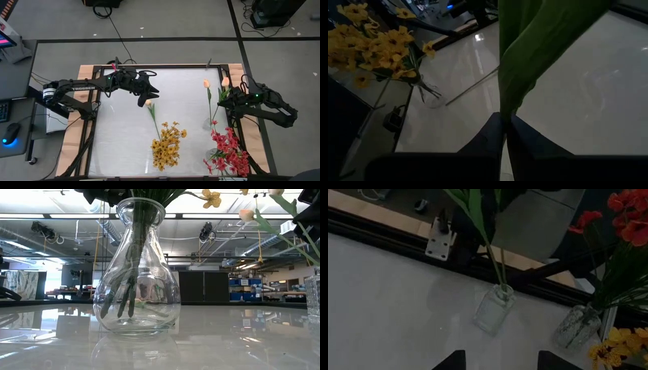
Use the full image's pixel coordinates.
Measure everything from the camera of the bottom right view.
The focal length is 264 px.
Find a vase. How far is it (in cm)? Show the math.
Pixel: (577, 326)
Edges: (563, 347), (593, 308)
Size in pixels = √((593 - 563)² + (347 - 308)²) = 49 px
Real size ≈ 10.0 cm
Distance = focal length · real size / size in pixels = 264 · 10.0 / 49 = 53.9 cm
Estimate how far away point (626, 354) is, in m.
0.282
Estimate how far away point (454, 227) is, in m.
0.548
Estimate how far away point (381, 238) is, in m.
0.567
